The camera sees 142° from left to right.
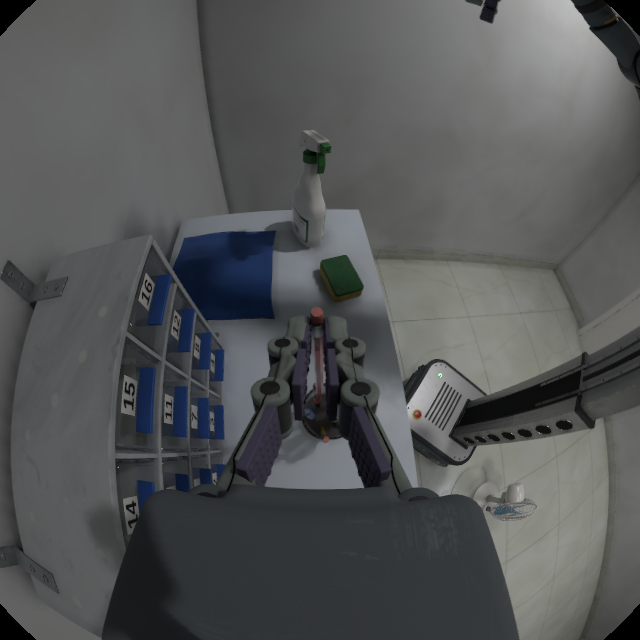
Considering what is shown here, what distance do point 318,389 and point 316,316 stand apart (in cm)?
13.9

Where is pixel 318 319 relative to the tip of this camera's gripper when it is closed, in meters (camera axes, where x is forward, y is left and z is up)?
(0.000, -0.001, 0.016)

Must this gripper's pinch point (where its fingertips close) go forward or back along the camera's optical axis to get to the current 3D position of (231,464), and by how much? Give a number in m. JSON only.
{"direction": "back", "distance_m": 0.072}

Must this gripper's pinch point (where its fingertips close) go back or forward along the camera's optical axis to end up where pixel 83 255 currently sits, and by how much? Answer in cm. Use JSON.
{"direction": "forward", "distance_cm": 5.1}

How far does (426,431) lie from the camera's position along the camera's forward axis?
1012 mm

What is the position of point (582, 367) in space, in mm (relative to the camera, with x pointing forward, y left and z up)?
(445, -737, -133)

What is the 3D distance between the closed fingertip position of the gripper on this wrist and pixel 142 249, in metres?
0.192

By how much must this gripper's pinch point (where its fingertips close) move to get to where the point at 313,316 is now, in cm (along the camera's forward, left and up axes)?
(-0.1, 0.2, 1.7)

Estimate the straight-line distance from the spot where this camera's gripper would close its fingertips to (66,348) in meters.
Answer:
0.219

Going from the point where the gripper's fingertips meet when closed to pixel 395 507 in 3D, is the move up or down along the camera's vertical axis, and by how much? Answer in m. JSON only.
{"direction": "down", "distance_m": 0.023}

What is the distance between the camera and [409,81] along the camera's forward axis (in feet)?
2.207

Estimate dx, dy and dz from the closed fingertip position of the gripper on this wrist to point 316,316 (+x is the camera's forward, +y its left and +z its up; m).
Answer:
(-0.001, 0.000, 0.017)

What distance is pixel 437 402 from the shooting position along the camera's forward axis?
107.4 centimetres

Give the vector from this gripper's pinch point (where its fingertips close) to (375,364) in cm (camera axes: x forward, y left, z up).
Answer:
(34.0, -10.8, -6.9)

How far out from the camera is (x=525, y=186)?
3.647 ft

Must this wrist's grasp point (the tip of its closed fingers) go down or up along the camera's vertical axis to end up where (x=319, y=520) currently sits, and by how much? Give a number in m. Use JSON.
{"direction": "down", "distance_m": 0.022}

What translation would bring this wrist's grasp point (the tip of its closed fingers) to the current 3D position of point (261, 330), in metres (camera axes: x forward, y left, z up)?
(0.354, 0.112, -0.005)

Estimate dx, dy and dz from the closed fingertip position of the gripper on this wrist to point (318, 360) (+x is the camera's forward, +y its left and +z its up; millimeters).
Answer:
(50, -1, -14)
